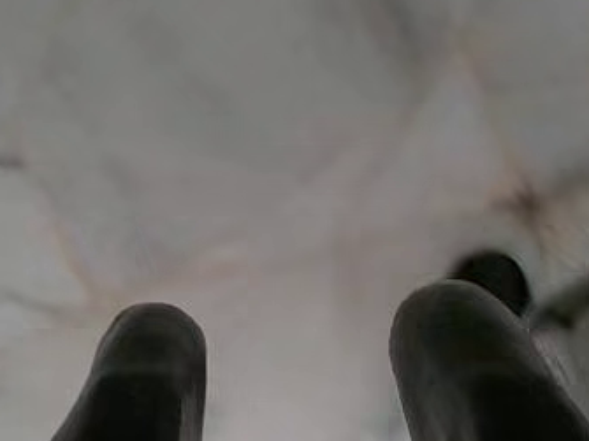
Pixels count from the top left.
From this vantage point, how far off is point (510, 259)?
Around 23.5 inches.

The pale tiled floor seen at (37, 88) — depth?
Around 24.8 inches.

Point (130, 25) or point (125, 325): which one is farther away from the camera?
Point (130, 25).

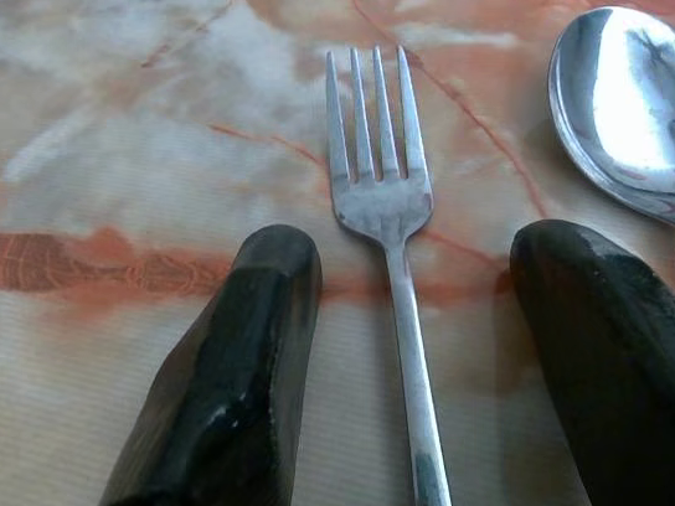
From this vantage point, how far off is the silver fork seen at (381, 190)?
Around 4.7 inches.

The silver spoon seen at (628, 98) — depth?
Around 4.3 inches.

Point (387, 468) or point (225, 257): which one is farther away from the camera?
Point (225, 257).

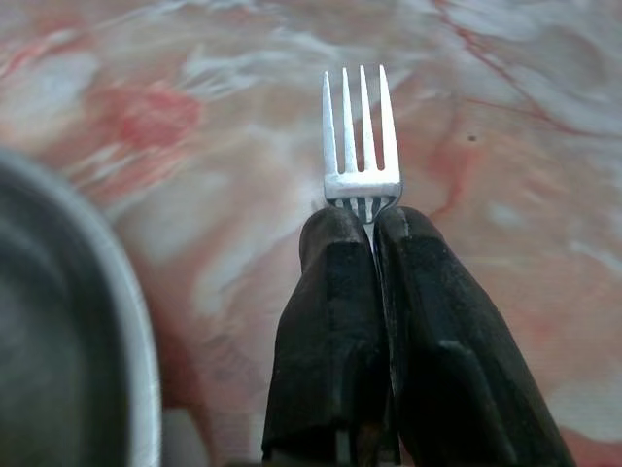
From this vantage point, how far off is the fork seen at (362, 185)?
Around 4.9 inches.

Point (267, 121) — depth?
Around 6.5 inches.

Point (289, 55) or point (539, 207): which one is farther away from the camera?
Point (289, 55).

